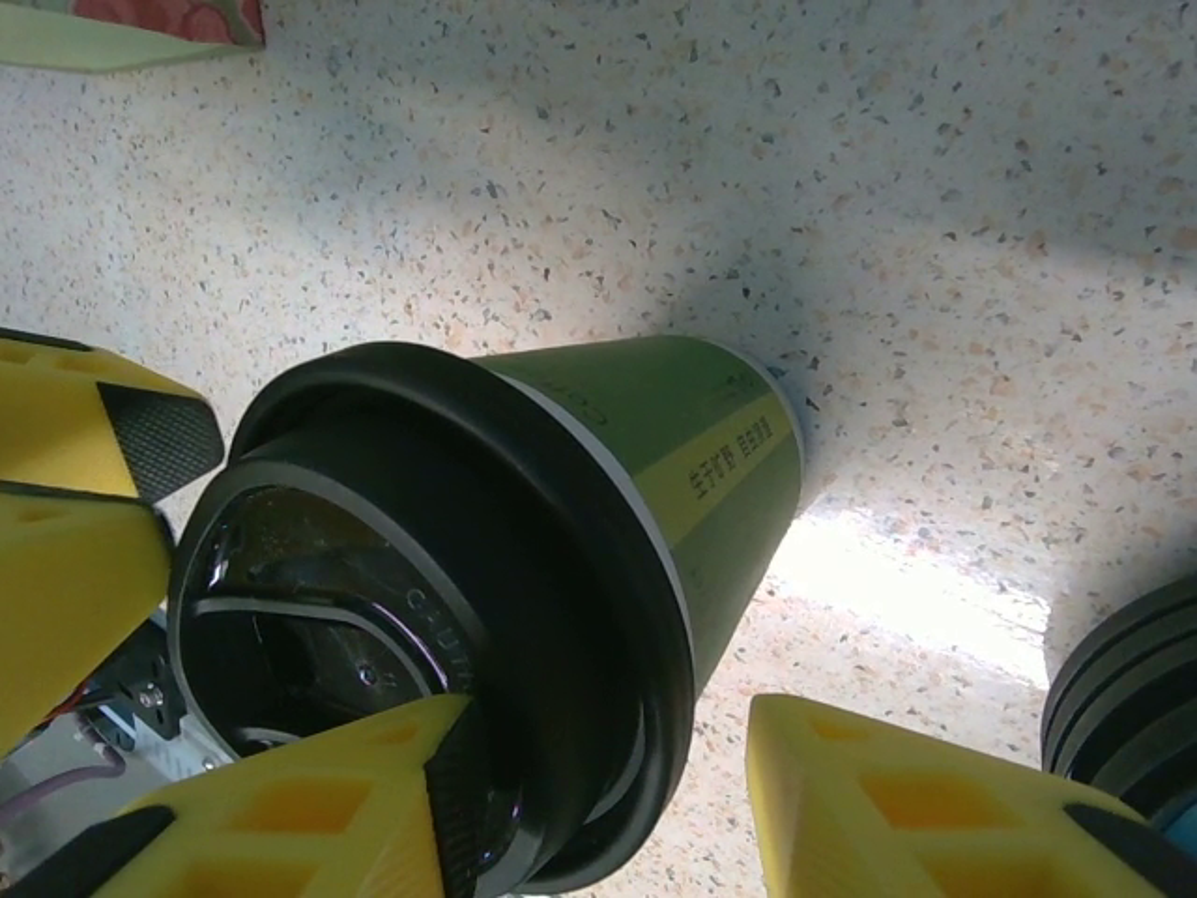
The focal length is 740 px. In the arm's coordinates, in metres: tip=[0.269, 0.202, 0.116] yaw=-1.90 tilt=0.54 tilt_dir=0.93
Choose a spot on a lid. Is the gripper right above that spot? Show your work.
Lid: at (432, 620)
Going straight down, the gripper lands at: (612, 728)
Offset right in the picture ≈ -0.019 m
Offset up in the picture ≈ 0.015 m
Picture right, in the arm's axes = (cos(yaw), sin(yaw)) = (cos(-1.90), sin(-1.90)) = (-0.323, -0.946)
Picture up, in the arm's axes = (-sin(yaw), cos(yaw)) = (0.946, -0.323)
Move = offset right × picture right + offset up × picture up = -0.019 × (-0.323, -0.946) + 0.015 × (0.946, -0.323) = (0.020, 0.013) m
New position = tip + move = (0.269, 0.202) + (0.020, 0.013) = (0.289, 0.215) m
Distance to move = √(0.020² + 0.013²) = 0.024 m
Lined up (within 0.02 m)? 0.024 ≥ 0.02, so no
